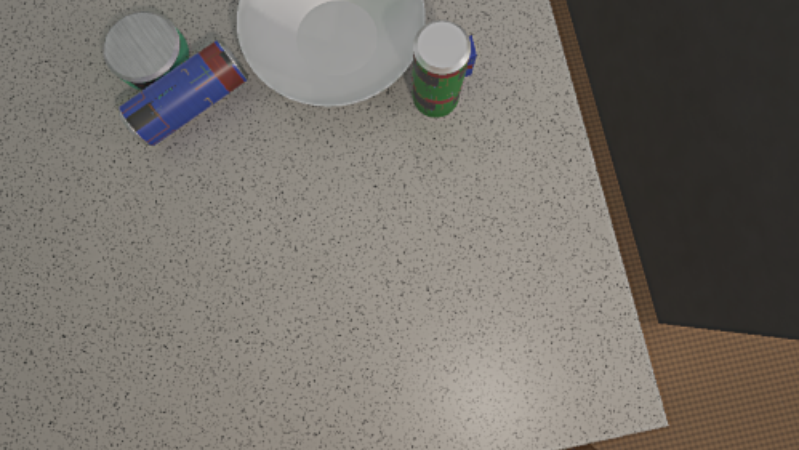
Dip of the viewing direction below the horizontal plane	83°
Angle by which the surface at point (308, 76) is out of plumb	60°
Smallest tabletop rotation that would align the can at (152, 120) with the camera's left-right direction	38°
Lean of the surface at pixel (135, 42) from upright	90°
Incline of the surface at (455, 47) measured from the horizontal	0°
